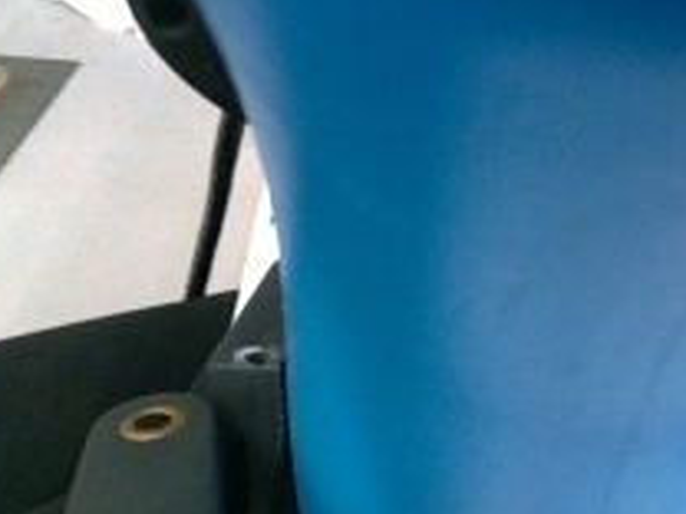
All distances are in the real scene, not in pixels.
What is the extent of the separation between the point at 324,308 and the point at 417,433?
0.044 ft

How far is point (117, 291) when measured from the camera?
1.16 metres

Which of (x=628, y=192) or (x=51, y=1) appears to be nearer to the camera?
(x=628, y=192)

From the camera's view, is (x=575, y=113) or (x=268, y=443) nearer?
(x=575, y=113)

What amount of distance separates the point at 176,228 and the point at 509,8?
1244 millimetres

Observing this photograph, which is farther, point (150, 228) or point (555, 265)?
point (150, 228)

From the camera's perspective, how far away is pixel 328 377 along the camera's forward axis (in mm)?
65

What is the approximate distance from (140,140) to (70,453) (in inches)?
46.53

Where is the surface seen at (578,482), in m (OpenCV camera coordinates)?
(0.021, 0.020, 0.061)

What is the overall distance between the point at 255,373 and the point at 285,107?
1.74 inches

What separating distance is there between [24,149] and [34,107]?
140 mm

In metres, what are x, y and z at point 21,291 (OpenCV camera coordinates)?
(-0.482, 0.053, 1.163)

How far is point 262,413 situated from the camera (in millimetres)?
84

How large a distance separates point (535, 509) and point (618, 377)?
0.056ft

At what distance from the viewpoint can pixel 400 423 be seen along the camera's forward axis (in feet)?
0.20

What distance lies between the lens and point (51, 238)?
4.073 feet

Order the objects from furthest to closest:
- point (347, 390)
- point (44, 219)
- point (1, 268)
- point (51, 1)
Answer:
point (51, 1)
point (44, 219)
point (1, 268)
point (347, 390)

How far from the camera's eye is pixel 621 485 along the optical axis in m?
0.06

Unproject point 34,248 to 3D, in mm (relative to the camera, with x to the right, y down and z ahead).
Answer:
(-488, -13, 1226)

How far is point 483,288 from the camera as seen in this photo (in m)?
0.05

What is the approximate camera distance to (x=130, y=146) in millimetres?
1410

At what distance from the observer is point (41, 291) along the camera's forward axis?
3.815ft

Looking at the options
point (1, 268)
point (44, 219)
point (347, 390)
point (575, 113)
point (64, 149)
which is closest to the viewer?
point (575, 113)
